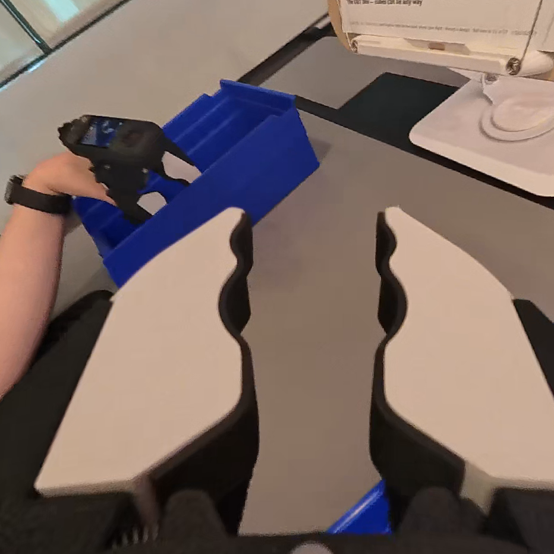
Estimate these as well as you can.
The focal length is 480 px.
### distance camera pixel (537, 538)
0.057 m

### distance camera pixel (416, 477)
0.072 m

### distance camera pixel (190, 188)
0.527 m

